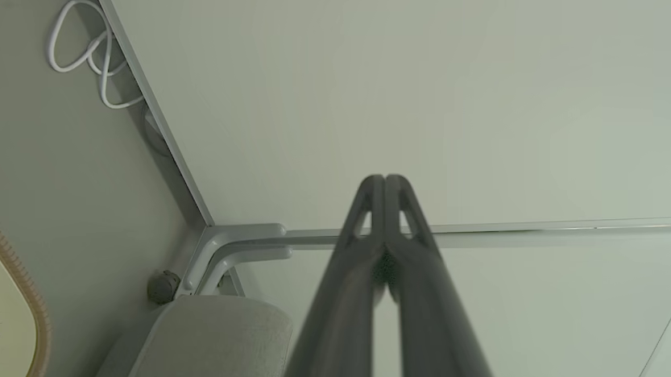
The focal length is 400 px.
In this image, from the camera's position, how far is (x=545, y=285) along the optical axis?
3.039ft

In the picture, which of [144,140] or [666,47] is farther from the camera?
[144,140]

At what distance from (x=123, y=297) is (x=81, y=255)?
127 mm

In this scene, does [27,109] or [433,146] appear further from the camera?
[433,146]

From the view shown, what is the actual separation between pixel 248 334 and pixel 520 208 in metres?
0.587

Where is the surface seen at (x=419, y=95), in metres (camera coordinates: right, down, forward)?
(0.149, -0.165, 0.673)

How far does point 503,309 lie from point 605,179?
0.449 meters

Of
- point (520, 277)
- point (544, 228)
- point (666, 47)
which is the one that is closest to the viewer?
point (666, 47)

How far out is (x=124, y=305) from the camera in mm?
782

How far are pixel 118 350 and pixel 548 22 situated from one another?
0.905m

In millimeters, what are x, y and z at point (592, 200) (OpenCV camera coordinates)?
(548, 28, 769)

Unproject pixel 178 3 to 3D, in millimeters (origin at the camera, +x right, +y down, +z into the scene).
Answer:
(-243, -289, 627)

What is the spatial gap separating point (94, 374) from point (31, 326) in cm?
32.3

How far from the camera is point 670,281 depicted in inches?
34.10

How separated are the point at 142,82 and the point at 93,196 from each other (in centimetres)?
21.1

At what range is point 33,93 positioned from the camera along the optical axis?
24.40 inches

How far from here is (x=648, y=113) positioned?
62.9 cm

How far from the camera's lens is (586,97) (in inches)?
24.80

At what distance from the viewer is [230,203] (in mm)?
896

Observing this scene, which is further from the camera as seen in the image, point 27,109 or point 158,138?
point 158,138

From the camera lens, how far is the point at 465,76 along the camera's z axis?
0.640m

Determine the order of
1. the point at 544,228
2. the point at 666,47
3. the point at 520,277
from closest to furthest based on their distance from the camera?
the point at 666,47
the point at 544,228
the point at 520,277

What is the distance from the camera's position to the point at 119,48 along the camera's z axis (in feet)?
2.356
